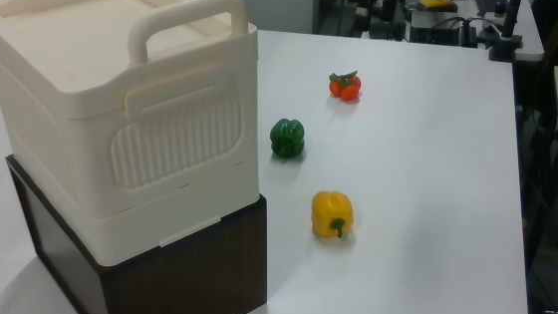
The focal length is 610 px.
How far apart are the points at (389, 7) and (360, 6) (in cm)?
10.3
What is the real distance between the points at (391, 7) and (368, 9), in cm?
9.4
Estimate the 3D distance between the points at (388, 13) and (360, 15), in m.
0.101
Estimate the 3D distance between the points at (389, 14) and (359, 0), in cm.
12.3
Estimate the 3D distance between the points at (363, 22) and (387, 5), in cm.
10.1
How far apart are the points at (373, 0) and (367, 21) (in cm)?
3.3
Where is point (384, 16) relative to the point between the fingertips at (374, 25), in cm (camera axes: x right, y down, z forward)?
2.4, -2.3, 3.0
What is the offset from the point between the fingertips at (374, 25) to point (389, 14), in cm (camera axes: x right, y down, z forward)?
3.0, -2.5, 2.3
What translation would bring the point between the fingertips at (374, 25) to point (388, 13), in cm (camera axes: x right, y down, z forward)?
2.9, -2.7, 2.4
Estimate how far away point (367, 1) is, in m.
0.921
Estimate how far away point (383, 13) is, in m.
1.032
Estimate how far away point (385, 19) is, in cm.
103.3
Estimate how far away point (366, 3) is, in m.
0.921
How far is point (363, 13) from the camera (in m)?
0.949
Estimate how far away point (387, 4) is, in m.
1.022
